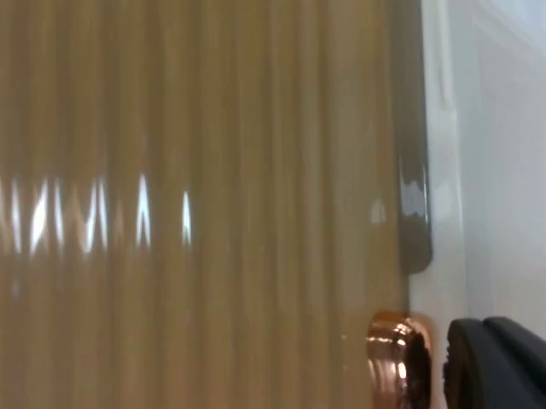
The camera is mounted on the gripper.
1. Depth of the surface at x=455, y=386 from the viewer, in cm? No need to be exact.
11 centimetres
2. Along the viewing direction, how far away is the surface at x=493, y=381, in cm? No need to be exact.
9 centimetres
3. So how far away from us is the surface at x=485, y=384 in this picture, in cm? No need to be exact.
9 centimetres
4. How far off is the surface at x=455, y=386 from the surface at x=493, y=381, in cm? No need to be exact.
3 centimetres
